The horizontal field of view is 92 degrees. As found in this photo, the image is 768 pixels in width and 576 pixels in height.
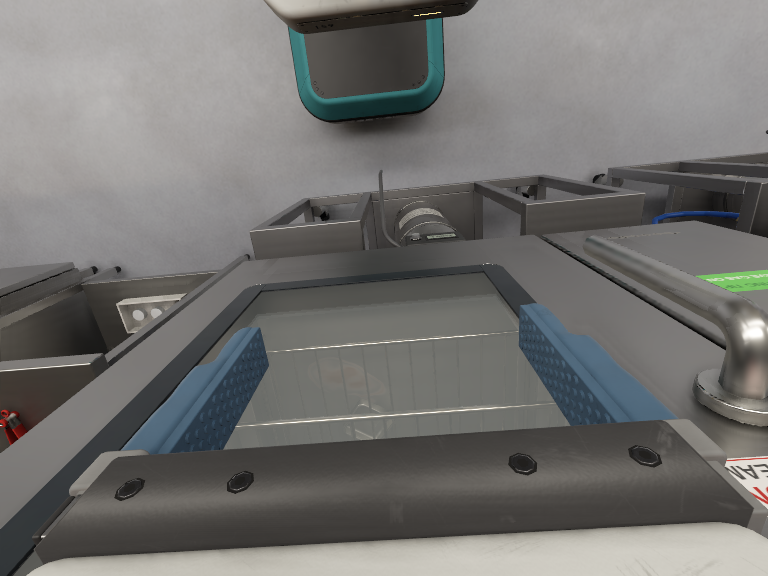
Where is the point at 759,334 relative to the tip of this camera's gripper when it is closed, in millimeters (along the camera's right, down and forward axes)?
(220, 7, 58)

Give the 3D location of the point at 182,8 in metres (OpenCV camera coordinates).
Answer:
(-0.676, -0.938, 1.246)

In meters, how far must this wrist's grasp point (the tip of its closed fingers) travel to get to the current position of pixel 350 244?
0.666

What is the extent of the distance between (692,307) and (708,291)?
0.050 feet

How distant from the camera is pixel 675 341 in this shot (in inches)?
12.50

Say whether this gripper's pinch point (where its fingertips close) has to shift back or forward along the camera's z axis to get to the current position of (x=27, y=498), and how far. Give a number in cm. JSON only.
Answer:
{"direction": "forward", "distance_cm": 6.5}

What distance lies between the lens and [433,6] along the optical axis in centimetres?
53.2

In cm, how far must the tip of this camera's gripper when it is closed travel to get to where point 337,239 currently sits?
66.8

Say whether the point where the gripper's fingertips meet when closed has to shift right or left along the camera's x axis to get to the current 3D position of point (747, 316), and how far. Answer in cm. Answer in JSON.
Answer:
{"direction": "right", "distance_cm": 21.9}

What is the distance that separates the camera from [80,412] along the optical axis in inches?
12.05

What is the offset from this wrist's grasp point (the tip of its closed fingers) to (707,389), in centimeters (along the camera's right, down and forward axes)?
(20.7, 4.5, 7.9)

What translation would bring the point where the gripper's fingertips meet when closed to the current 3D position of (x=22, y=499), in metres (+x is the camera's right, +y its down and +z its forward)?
(-0.224, 0.108, 0.065)

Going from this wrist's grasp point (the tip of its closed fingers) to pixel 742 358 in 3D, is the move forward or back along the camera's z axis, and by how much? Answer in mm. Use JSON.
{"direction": "forward", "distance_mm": 64}

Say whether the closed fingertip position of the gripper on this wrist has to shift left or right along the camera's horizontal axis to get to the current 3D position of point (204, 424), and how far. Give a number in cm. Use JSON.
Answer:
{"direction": "left", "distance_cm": 5.7}

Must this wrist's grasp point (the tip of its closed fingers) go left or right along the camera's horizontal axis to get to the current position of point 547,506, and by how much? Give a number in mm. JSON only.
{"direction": "right", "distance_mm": 23}

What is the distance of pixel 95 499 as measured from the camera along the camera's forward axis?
67mm

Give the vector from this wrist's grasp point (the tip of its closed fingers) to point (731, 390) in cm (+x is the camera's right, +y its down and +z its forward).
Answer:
(21.8, 4.4, 7.3)

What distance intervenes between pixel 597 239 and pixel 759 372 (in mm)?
195

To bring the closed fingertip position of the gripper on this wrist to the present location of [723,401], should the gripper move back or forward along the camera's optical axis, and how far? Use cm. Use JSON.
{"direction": "forward", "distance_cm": 6.8}

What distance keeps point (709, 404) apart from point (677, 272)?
9.9 centimetres
